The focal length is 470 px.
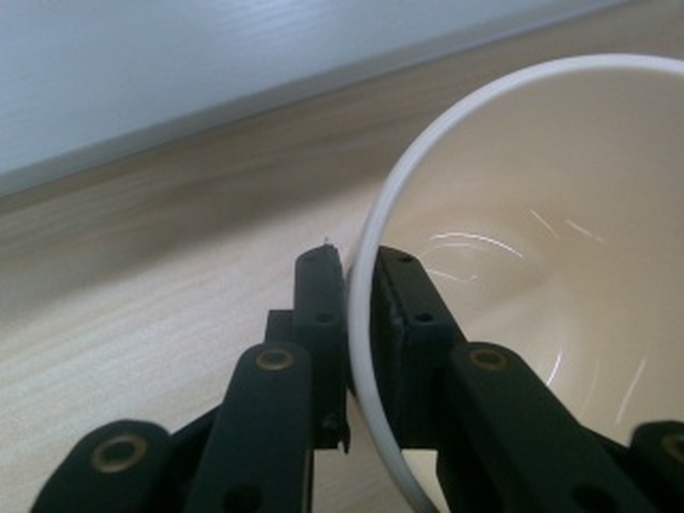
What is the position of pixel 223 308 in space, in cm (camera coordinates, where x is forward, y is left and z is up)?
(15.7, 4.1, -1.8)

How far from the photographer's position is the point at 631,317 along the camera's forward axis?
15.9 cm

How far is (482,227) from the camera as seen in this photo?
17.7 cm

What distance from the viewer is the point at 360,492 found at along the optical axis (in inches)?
5.62

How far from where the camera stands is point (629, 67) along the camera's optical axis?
9.6cm

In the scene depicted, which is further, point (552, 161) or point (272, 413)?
point (552, 161)

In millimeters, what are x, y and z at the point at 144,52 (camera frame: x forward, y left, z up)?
(173, 77, 79)

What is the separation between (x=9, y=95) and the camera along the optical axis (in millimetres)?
158

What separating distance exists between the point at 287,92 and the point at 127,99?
0.060 metres

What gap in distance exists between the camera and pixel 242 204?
17.2 centimetres

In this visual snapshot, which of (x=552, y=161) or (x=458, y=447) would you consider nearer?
(x=458, y=447)

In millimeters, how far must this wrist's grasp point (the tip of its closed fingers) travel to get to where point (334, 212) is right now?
67

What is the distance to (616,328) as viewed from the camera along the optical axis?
16.5cm

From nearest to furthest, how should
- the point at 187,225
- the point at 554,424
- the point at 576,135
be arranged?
the point at 554,424 < the point at 576,135 < the point at 187,225

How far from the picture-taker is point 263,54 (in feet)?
0.591

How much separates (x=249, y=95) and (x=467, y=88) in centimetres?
9.7

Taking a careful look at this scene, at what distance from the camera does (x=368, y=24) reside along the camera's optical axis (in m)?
0.193

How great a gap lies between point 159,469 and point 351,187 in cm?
14.1

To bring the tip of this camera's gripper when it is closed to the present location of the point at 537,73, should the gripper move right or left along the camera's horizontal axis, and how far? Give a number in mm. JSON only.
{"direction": "right", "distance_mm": 38}

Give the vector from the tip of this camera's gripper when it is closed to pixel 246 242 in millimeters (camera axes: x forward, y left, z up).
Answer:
(52, 36, 13)

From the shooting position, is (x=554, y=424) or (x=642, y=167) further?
(x=642, y=167)

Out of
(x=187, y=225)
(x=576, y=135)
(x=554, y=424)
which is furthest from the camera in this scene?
(x=187, y=225)

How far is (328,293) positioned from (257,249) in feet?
0.270

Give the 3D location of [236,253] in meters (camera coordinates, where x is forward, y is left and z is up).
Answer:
(0.164, 0.038, 0.001)

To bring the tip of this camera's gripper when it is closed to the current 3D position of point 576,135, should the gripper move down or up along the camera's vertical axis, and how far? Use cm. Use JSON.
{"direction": "up", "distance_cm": 3.8}

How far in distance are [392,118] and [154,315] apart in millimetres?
122

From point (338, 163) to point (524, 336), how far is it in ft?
0.313
